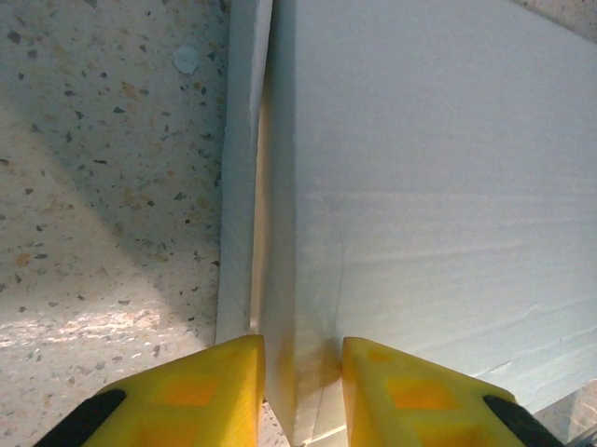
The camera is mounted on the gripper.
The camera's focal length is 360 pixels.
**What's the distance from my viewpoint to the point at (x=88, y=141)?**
Approximately 3.9 inches

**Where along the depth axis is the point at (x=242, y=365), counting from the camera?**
Approximately 2.9 inches

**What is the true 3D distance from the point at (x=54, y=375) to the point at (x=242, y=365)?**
Approximately 2.9 inches

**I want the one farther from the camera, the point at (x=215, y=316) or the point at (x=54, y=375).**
The point at (x=215, y=316)

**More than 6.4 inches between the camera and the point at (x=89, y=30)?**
No

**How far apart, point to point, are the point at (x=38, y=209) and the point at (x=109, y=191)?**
Approximately 0.7 inches

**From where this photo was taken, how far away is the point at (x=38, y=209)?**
Approximately 3.8 inches

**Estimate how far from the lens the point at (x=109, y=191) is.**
Approximately 4.1 inches

